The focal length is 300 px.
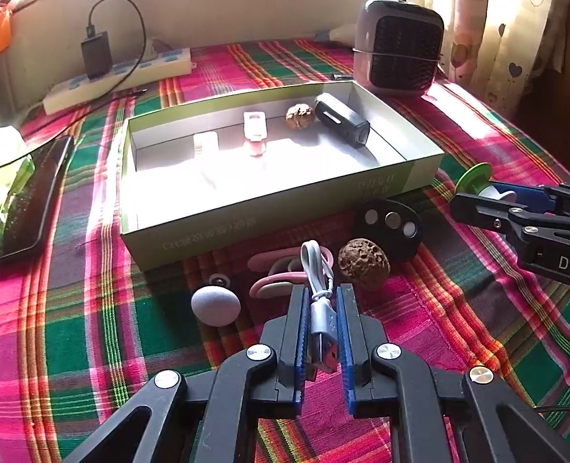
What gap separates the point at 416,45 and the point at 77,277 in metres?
0.419

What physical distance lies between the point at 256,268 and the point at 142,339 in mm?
81

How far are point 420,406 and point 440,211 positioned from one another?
20.1 cm

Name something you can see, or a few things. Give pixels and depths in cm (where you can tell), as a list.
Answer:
- pink earhook earphone [271, 275]: 16.5 cm
- phone [29, 197]
- plaid tablecloth [78, 324]: 15.1 cm
- short grey USB cable [319, 296]
- walnut [364, 263]: 15.7 cm

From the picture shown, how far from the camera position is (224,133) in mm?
275

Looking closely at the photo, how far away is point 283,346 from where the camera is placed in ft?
0.269

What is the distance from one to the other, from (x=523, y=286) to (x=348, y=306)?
17.2cm

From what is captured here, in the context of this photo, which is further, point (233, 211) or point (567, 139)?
point (567, 139)

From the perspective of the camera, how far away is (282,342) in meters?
0.084

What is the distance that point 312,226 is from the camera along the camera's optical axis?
0.205 meters

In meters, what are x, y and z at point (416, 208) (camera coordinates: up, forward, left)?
(0.018, 0.221, -0.104)

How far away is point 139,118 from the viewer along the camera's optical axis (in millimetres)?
237

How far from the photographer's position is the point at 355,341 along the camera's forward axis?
8.1 cm

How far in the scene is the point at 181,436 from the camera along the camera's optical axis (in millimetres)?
59

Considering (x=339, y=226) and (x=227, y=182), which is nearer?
(x=339, y=226)

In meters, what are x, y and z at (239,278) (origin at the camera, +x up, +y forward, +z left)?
(-0.028, 0.178, 0.028)

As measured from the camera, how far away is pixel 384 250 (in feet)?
0.591

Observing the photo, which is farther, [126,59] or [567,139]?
[567,139]
